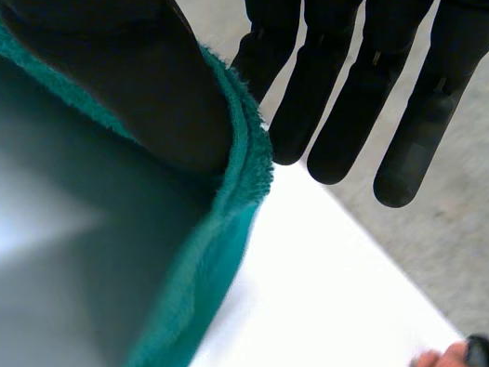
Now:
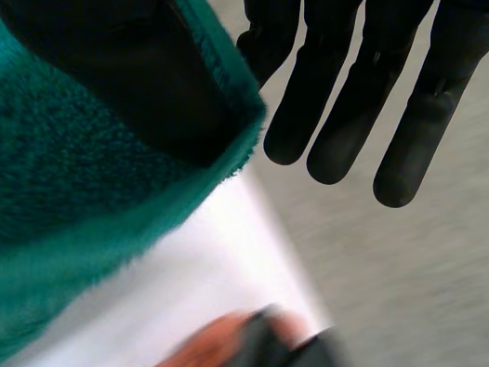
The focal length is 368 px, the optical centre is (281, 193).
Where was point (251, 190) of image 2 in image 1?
[353, 224]
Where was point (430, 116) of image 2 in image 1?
on the gripper
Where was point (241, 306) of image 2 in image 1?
[414, 347]
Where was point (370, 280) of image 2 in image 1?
out of view
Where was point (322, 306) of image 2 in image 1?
[457, 330]
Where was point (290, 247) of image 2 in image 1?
[406, 274]
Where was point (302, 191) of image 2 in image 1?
[405, 211]
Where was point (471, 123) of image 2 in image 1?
out of view
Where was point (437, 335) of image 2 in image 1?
out of view
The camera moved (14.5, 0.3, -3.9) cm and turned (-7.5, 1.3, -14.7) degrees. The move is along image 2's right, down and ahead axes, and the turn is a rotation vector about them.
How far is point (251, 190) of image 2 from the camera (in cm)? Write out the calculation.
In image 1: (353, 224)
Lens distortion: small
Corrected for the turn = (353, 224) rotated by (7.5, -1.3, 14.7) degrees = (340, 192)
Parallax in x = 340 - 251 = 89 px
Pixels from centre = 340 - 281 = 59 px
Depth = (focal length * move right - pixels from centre * move ahead) / parallax = (368 * 14.5 - 59 * (-3.9)) / 89 = (5336 - (-230.1)) / 89 = 5566.1 / 89 = 62.5 cm
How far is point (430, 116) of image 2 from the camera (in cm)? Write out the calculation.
In image 1: it moves with the camera, so can't triangulate
Depth by eye ~ 11.7 cm
